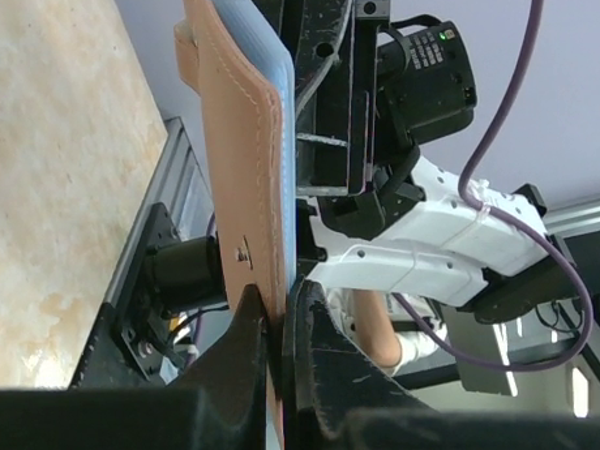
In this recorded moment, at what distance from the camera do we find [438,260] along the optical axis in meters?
0.522

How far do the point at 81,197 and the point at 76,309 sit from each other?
9.3 cm

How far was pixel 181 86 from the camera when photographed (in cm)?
73.5

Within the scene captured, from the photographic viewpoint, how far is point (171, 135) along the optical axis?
2.341 feet

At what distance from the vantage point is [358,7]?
273 millimetres

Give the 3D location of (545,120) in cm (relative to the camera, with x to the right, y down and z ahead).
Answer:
(33.8, -14.4, 78.1)

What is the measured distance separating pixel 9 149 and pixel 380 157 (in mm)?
238

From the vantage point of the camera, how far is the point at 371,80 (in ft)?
0.914

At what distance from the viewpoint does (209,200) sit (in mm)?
808

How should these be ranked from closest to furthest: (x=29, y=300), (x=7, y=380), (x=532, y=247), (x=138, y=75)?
(x=7, y=380)
(x=29, y=300)
(x=532, y=247)
(x=138, y=75)

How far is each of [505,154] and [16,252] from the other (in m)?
0.676

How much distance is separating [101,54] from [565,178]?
0.660 metres

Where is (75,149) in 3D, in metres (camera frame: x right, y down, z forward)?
(-0.177, -0.059, 0.437)

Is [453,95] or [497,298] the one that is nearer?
[453,95]

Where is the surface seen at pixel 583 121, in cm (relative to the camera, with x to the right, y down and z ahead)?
(39.3, -14.3, 78.5)

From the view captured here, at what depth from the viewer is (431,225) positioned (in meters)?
0.458

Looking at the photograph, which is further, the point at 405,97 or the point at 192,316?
the point at 192,316

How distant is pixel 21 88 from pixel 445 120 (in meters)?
0.284

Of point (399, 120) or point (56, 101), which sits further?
point (56, 101)

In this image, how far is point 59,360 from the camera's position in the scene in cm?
34.6

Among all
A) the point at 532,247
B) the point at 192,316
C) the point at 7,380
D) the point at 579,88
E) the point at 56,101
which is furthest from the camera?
the point at 579,88

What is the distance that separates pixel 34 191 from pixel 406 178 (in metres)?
0.263

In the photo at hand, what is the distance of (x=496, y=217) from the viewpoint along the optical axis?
48.8 cm
